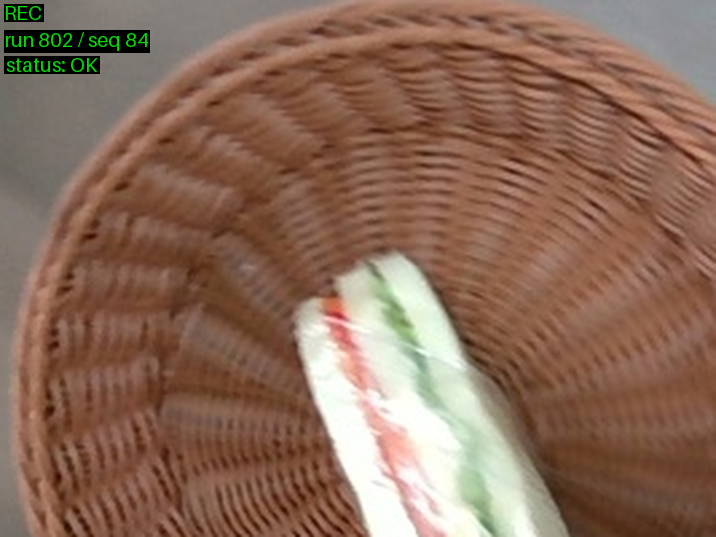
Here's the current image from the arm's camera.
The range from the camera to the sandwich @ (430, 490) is 30.2 centimetres.
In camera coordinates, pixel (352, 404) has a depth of 32.8 centimetres.
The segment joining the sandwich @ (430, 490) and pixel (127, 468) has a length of 15.5 centimetres.
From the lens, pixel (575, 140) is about 35.5 centimetres away.
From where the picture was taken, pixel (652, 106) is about 31.7 centimetres away.
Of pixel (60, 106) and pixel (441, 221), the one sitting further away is pixel (60, 106).
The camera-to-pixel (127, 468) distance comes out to 41.1 centimetres.
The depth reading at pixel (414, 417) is 31.6 centimetres.
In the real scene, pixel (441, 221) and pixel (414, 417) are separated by 8.8 centimetres, point to point.
